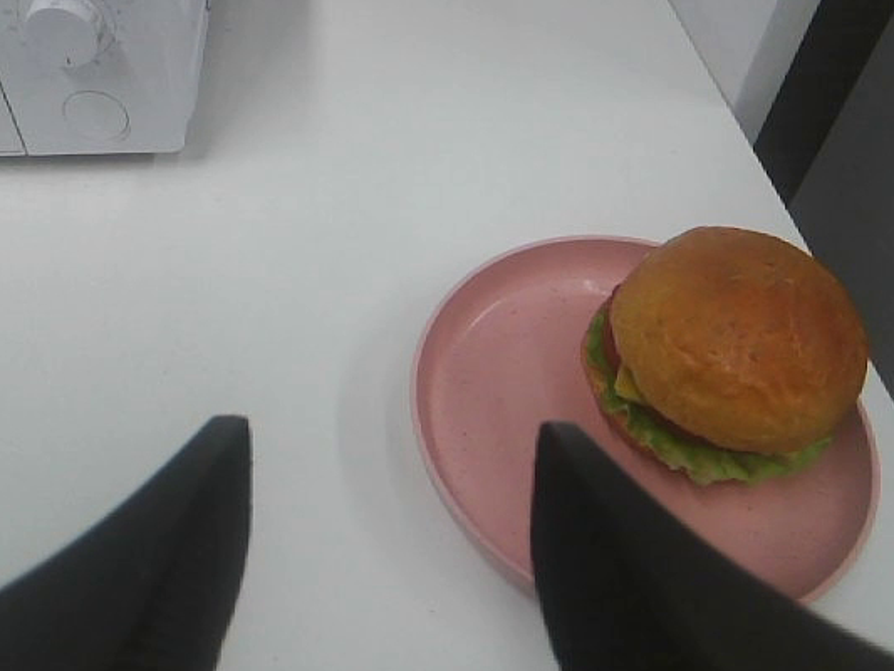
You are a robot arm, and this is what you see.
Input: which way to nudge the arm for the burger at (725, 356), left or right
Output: Looks like right.
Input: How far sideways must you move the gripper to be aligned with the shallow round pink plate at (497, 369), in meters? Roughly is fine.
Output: Estimate: 0.05 m to the right.
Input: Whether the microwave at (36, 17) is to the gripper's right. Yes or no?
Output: no
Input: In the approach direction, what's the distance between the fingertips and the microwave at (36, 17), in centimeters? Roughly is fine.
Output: Around 34 cm forward.
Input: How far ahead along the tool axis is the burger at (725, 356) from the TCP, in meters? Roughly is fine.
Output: Approx. 0.19 m.
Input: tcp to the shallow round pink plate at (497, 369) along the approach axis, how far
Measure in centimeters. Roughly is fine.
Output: Roughly 27 cm ahead of the tips.
